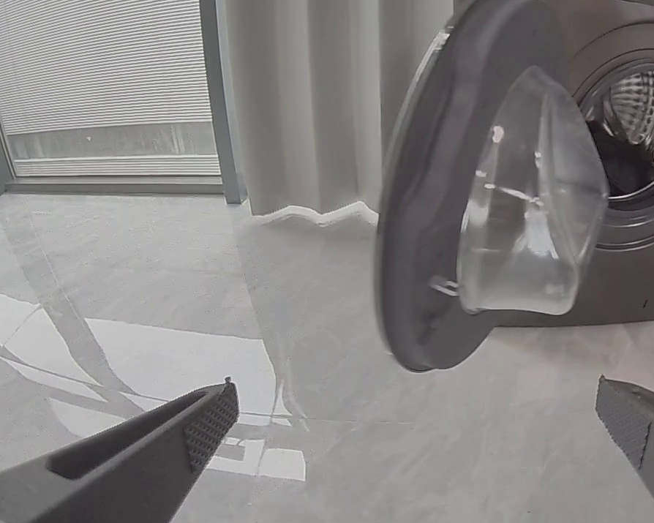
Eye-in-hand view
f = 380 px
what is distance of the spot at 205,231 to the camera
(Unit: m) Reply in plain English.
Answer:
The depth at the spot at 205,231 is 1.33 m.
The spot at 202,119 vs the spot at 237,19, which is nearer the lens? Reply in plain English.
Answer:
Of the spot at 237,19 and the spot at 202,119, the one nearer the lens is the spot at 237,19.
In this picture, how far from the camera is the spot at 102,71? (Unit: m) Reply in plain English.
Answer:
The spot at 102,71 is at a depth of 1.38 m.
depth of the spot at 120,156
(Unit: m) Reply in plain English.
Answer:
The range from the camera to the spot at 120,156 is 1.64 m.
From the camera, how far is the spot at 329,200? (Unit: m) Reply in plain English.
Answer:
The spot at 329,200 is at a depth of 1.28 m.
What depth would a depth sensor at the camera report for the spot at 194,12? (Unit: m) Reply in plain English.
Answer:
From the lens, the spot at 194,12 is about 1.16 m away.
